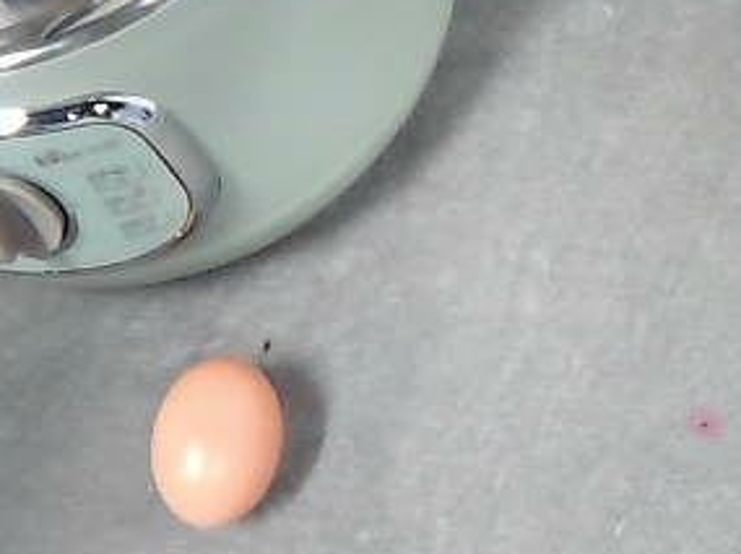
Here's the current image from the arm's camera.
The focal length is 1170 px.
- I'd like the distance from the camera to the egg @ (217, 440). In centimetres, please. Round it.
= 38
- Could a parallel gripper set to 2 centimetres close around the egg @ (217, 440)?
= No.
